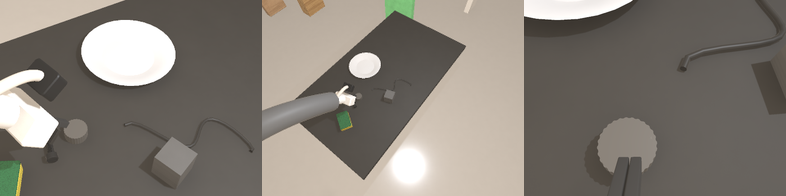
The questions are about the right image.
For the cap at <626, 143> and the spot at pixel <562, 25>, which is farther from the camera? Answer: The spot at pixel <562, 25>.
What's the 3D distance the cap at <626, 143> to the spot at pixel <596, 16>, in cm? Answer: 13.3 cm.
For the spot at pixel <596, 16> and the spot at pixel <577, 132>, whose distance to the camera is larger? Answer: The spot at pixel <596, 16>.
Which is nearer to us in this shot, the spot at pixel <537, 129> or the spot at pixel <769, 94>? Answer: The spot at pixel <537, 129>.
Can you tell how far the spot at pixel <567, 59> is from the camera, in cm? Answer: 18.5 cm.
